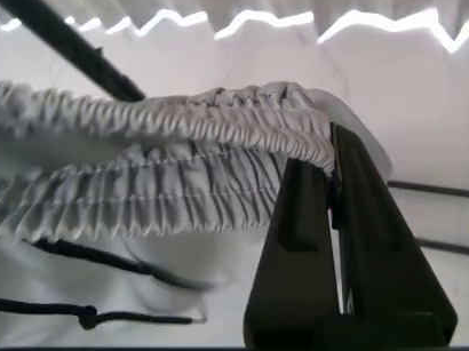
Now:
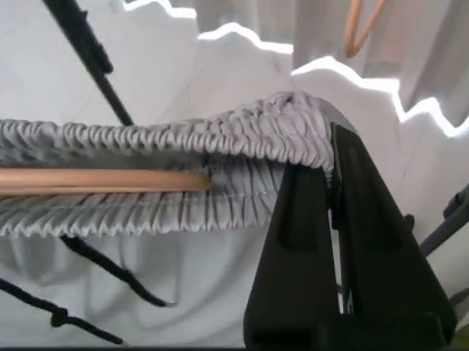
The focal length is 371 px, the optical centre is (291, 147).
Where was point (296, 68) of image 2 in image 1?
[322, 33]
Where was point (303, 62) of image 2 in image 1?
[327, 25]
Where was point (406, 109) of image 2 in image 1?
[453, 36]
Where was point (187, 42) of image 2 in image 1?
[206, 45]
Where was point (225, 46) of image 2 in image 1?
[245, 36]
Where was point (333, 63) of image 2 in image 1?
[358, 16]
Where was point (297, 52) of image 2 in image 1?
[318, 17]
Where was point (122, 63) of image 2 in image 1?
[154, 88]
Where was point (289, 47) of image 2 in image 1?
[309, 15]
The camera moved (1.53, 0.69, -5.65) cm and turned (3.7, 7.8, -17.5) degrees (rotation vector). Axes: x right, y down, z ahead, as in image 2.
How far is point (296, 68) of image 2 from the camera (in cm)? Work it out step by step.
Match in image 1: (322, 33)
Lens distortion: small
Without the rotation = (322, 33) rotated by (-3.7, -7.8, 17.5) degrees = (301, 66)
Parallax in x = 301 − 296 = 5 px, too small to triangulate
Estimated depth ≈ 137.3 cm
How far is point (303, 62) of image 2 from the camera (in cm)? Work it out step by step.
Match in image 1: (327, 25)
Lens distortion: small
Without the rotation = (327, 25) rotated by (-3.7, -7.8, 17.5) degrees = (307, 60)
Parallax in x = 307 − 303 = 4 px, too small to triangulate
Estimated depth ≈ 136.5 cm
